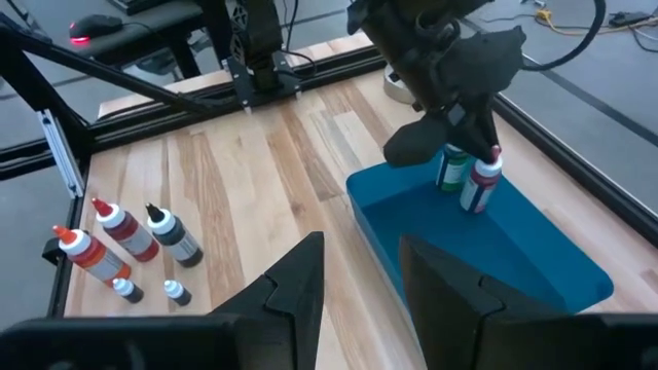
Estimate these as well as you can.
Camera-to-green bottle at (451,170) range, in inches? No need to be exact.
18 inches.
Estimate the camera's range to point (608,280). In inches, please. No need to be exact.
13 inches.
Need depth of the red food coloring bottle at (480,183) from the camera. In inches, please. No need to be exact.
16 inches.
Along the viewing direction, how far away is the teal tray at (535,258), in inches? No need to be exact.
16 inches.
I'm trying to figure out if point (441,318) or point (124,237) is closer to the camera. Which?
Point (441,318).
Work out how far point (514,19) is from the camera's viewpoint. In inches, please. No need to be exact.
101 inches.
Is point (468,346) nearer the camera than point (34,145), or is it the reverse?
Point (468,346).
